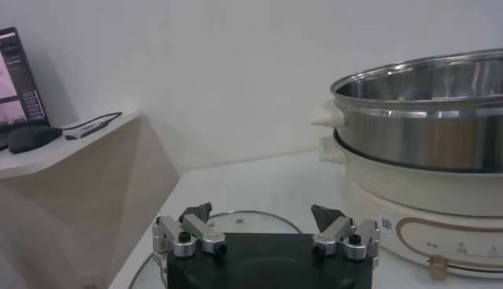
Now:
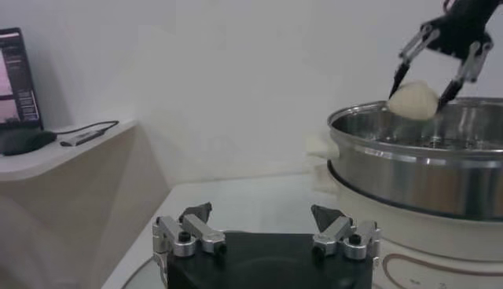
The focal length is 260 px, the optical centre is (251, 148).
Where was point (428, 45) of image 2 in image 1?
out of view
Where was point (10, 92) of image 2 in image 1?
[14, 93]
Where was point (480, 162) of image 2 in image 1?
[498, 109]
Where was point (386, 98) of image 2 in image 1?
[392, 65]
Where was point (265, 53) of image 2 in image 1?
[262, 28]
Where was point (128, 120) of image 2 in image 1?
[131, 111]
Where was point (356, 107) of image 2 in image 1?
[360, 74]
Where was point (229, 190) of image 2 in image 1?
[238, 173]
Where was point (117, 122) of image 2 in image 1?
[120, 114]
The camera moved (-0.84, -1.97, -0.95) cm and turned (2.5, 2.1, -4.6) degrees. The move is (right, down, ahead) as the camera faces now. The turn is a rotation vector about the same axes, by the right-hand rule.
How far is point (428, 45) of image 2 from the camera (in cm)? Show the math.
Match in image 1: out of view, so can't triangulate
Depth ~ 37.8 cm
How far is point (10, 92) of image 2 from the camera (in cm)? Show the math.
Match in image 1: (14, 93)
Lens distortion: small
Corrected for the turn = (14, 93) rotated by (-2.5, -2.1, 4.6) degrees = (3, 83)
Shift in y = 83 - 92 = -9 px, too small to triangulate
Depth ~ 65.7 cm
